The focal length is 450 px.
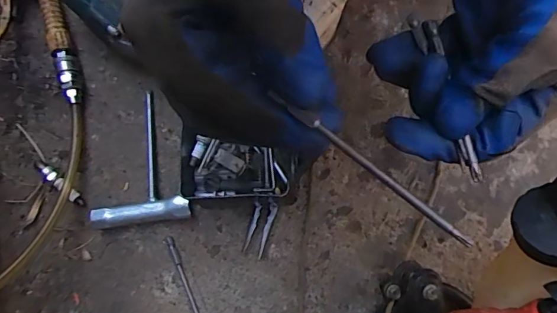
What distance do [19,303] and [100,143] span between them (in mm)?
162

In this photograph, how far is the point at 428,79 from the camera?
0.243 metres

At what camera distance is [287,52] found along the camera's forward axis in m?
0.181

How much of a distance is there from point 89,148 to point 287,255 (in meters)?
0.222

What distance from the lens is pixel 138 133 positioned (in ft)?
1.499

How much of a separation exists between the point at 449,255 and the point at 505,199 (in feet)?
0.277

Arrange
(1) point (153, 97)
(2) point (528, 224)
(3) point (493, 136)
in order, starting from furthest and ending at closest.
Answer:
(1) point (153, 97) > (2) point (528, 224) > (3) point (493, 136)

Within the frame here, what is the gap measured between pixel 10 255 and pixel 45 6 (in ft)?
0.829

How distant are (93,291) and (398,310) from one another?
277 millimetres

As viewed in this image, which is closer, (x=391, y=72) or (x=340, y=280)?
(x=391, y=72)

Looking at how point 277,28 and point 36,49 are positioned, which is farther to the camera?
point 36,49

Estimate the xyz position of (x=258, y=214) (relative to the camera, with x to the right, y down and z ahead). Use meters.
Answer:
(-0.019, 0.055, 0.425)

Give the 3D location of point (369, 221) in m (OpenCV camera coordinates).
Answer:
(0.089, 0.064, 0.445)

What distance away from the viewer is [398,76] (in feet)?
0.836

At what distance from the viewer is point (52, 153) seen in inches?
17.69

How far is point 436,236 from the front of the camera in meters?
0.442

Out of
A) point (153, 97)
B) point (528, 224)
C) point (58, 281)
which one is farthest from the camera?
point (153, 97)

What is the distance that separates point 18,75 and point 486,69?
0.458 m

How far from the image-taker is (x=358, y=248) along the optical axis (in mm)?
435

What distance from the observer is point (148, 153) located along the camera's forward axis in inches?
17.22

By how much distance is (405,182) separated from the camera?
0.455m

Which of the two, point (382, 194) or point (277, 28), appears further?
point (382, 194)

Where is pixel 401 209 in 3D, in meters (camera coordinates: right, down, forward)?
(0.122, 0.053, 0.449)
